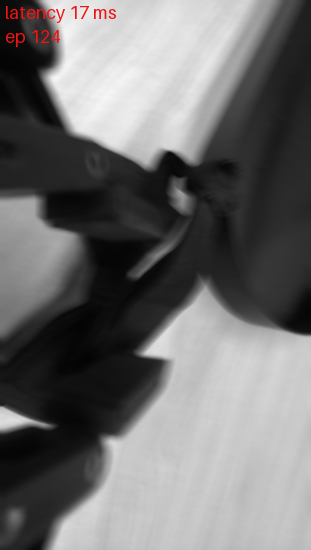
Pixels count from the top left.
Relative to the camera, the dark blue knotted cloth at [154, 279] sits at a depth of 4 inches.
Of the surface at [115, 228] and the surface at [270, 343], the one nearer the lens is the surface at [115, 228].
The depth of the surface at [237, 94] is 6 inches.
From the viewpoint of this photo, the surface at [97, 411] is 3 inches away.
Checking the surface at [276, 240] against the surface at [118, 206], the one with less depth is the surface at [118, 206].
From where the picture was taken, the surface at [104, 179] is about 3 inches away.
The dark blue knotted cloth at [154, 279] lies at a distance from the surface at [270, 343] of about 6 inches.
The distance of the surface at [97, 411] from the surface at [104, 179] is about 2 inches.
